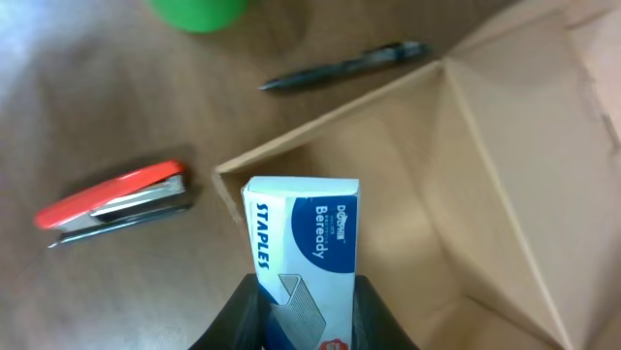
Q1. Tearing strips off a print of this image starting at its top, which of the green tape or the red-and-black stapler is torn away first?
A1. the green tape

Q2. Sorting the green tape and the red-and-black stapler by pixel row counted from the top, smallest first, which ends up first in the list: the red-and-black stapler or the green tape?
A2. the green tape

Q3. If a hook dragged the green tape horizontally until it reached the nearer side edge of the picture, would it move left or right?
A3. left

